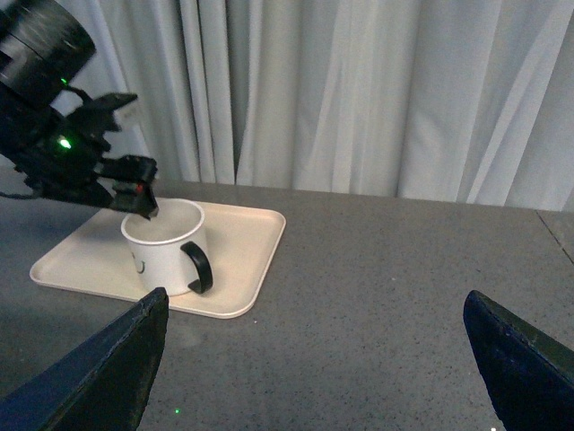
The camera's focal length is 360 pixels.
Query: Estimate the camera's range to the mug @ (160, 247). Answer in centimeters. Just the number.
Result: 38.2
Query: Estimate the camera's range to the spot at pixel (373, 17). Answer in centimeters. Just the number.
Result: 48.1
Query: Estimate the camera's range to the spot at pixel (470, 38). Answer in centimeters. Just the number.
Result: 44.8
